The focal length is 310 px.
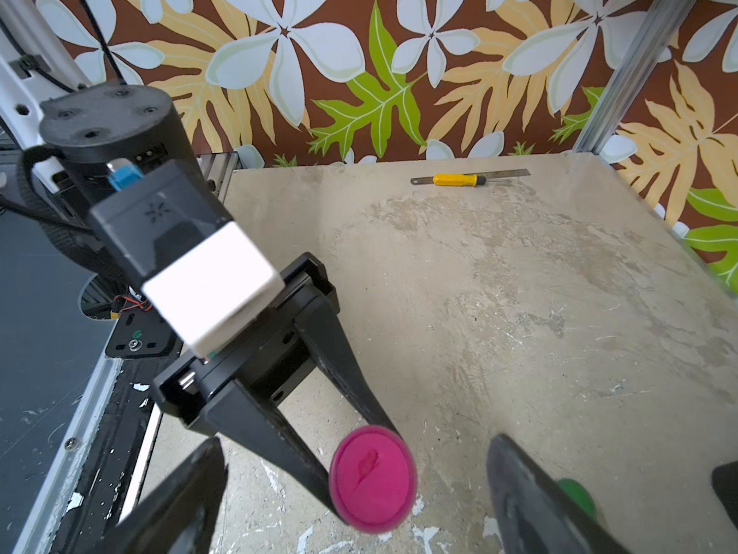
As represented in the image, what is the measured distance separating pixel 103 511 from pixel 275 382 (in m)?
0.243

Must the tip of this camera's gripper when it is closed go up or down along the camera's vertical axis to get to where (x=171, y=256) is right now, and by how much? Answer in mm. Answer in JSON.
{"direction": "up", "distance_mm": 56}

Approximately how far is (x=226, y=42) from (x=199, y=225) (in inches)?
21.10

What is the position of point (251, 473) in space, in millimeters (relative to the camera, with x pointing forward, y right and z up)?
(289, -113, -174)

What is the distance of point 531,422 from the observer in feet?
1.075

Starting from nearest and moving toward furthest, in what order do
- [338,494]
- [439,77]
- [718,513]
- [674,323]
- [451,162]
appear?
[338,494] → [718,513] → [674,323] → [439,77] → [451,162]

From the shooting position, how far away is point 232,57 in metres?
0.488

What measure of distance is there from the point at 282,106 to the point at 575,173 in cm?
55.0

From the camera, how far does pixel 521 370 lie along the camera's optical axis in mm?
361

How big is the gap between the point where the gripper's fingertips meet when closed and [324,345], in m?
0.064

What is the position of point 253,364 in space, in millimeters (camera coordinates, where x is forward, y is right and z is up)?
(151, -57, -40)

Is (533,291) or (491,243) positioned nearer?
(533,291)

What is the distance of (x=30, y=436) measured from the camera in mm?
296

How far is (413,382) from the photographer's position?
347mm

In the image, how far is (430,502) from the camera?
282mm

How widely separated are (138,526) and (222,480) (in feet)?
0.114

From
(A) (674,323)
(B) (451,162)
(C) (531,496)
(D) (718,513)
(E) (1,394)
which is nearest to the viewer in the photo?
(C) (531,496)

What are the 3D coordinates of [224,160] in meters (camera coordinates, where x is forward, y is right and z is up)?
(0.588, -0.282, 0.210)

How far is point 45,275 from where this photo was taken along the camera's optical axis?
1.351 feet

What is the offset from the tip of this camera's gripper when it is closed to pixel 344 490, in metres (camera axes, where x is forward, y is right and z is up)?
(0.018, -0.005, -0.022)

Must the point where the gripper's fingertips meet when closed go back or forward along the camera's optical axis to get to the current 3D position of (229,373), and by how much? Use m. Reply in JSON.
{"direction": "forward", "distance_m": 0.046}

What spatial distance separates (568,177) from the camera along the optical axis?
585 mm

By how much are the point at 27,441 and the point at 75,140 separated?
342 millimetres

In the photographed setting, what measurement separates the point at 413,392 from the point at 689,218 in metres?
0.535

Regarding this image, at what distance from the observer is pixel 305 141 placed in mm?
607

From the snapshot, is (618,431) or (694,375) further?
(694,375)

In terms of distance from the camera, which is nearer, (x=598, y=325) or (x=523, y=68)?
(x=598, y=325)
